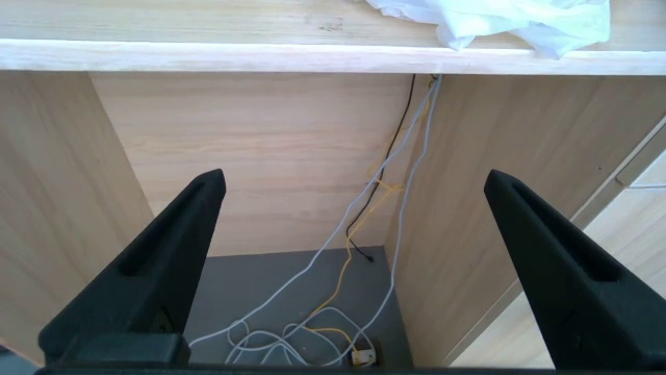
How far away does pixel x=339, y=197 sit from the point where this was shot?
102.0 centimeters, roughly.
distance from pixel x=570, y=267 to pixel x=425, y=84?
73.4 centimeters or so.
Is pixel x=120, y=304 farther from the camera than pixel x=482, y=240, or is it the other way around?
Pixel x=482, y=240 is the farther one.
What's the camera depth reading for pixel x=650, y=158?
Close to 34.7 centimeters.
